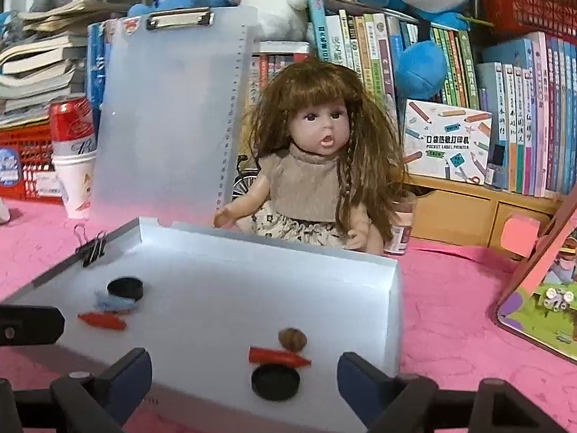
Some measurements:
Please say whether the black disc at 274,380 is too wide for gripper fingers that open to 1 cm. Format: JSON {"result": true}
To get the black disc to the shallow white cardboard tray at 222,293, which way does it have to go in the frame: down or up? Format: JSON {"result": "up"}
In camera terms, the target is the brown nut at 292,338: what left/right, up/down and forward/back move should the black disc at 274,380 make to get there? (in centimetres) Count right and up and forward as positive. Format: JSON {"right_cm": 1.5, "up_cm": 2.5, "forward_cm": 2.8}
